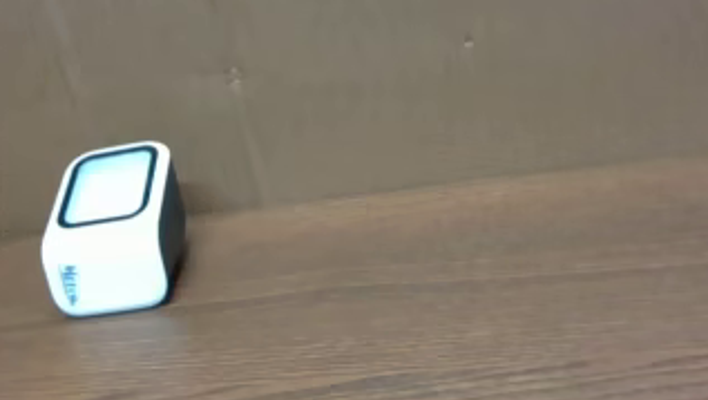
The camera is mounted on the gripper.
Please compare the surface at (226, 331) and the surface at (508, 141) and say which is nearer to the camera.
The surface at (226, 331)
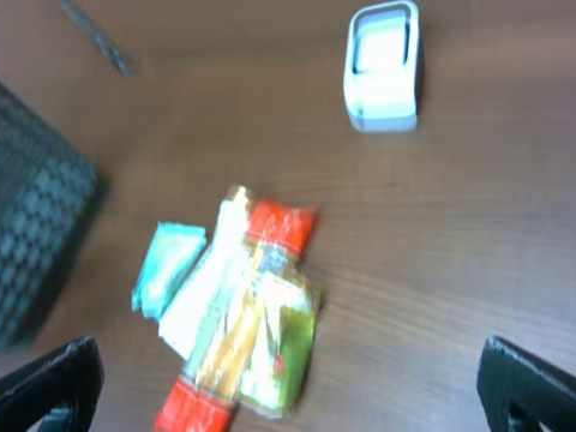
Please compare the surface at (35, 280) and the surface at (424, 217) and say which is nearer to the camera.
The surface at (424, 217)
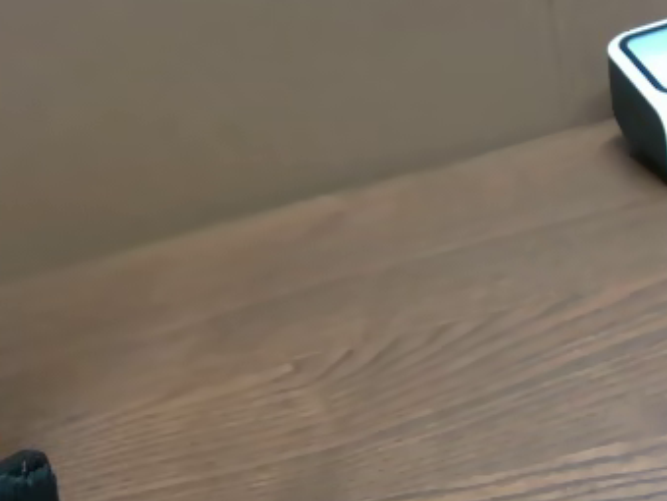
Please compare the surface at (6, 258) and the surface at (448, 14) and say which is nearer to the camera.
The surface at (448, 14)
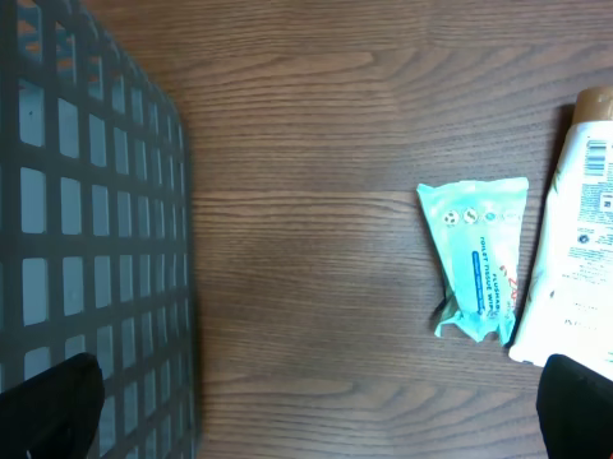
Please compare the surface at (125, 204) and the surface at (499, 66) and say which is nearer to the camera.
The surface at (125, 204)
